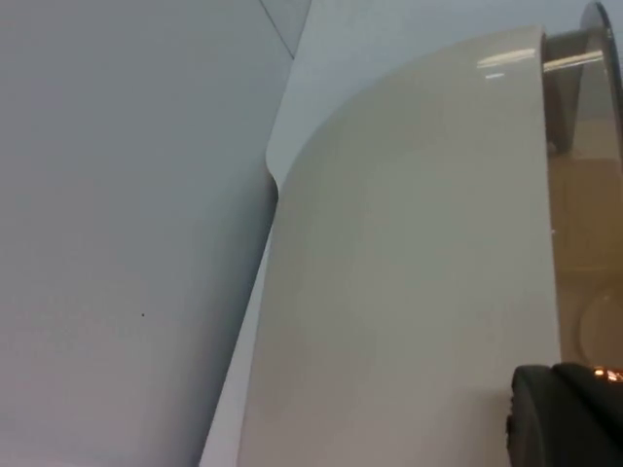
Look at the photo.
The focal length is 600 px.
**Which is farther from the spot the photo was taken from, point <285, 125> or point <80, 63>?
[A] point <285, 125>
[B] point <80, 63>**
A

**Which is farther from the spot the photo was taken from, point <90, 378> or point <286, 102>?
[A] point <286, 102>
[B] point <90, 378>**
A

**Which is farther from the spot the photo was taken from, point <47, 405> or point <162, 77>?
[A] point <162, 77>
[B] point <47, 405>**
A

**How far is point <90, 378> from point <298, 76>?
[A] 106.6 cm
[B] 59.2 cm
[C] 18.3 cm
[D] 32.9 cm**
D

**distance from point <162, 77> to point <286, 102>?
[A] 7.8 cm
[B] 15.9 cm**
B

**Can you tell how far point <298, 76> is from the camera?
[A] 56.4 cm
[B] 98.3 cm**
A

